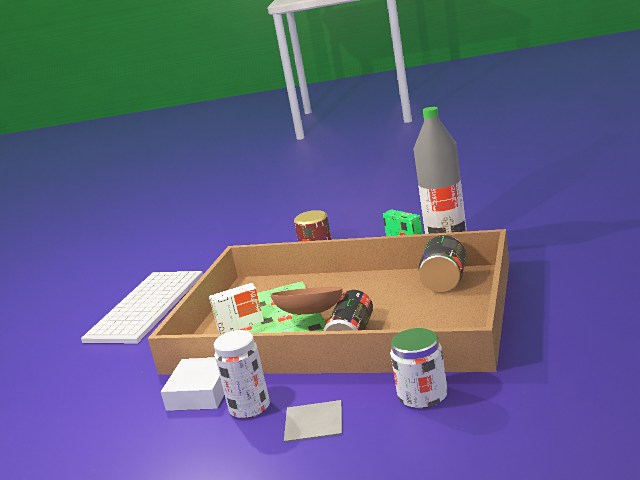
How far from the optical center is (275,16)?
2.676m

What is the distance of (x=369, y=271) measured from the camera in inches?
66.88

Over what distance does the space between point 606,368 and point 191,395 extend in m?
0.654

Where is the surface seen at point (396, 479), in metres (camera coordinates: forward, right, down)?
(1.077, 0.102, 0.320)

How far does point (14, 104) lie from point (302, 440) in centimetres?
318.3

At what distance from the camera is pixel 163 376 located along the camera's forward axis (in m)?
1.445

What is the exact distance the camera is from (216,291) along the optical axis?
66.32 inches

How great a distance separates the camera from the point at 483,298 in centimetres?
149.9

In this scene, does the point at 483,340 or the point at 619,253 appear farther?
the point at 619,253

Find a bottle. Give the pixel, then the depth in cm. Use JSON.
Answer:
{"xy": [439, 177], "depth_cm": 163.6}

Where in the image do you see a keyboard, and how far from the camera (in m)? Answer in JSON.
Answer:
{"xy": [142, 308], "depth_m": 1.693}

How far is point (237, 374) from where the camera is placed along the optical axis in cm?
123.8

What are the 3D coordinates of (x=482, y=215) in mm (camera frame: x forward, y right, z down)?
(1884, 379, -57)

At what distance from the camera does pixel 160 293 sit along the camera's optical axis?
68.89 inches

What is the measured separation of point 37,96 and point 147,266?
2236mm

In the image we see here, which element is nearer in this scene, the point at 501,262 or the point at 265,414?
the point at 265,414

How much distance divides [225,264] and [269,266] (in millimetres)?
97

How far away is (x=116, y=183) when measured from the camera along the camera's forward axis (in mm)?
2719
